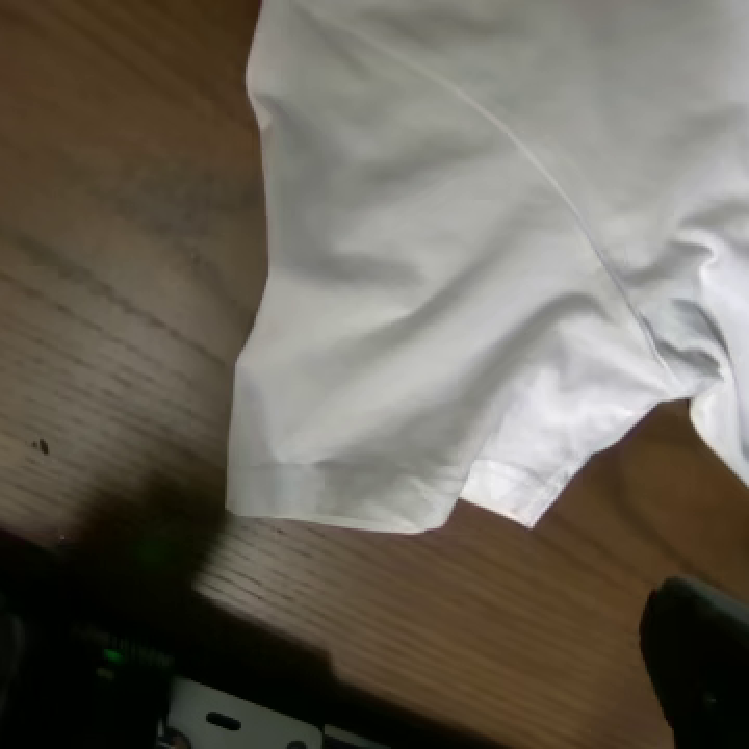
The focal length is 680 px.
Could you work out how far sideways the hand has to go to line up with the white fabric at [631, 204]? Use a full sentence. For the fingers to line up with the white fabric at [631, 204], the hand should shift 11.6 centimeters to the right.
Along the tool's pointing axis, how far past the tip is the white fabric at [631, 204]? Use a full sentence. Along the tool axis, the white fabric at [631, 204] sits beyond the tool tip by 19.1 centimeters.
